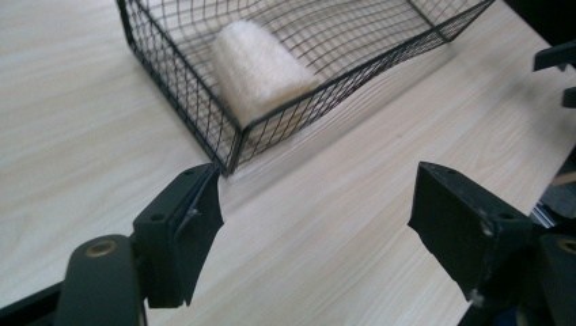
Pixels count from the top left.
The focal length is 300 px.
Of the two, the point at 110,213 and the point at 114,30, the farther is the point at 114,30.
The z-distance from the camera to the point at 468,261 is 7 cm.
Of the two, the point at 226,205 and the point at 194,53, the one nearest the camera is the point at 226,205.
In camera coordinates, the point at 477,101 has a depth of 37 cm.
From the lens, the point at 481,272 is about 7 cm away.
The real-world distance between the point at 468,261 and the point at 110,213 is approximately 21 cm.
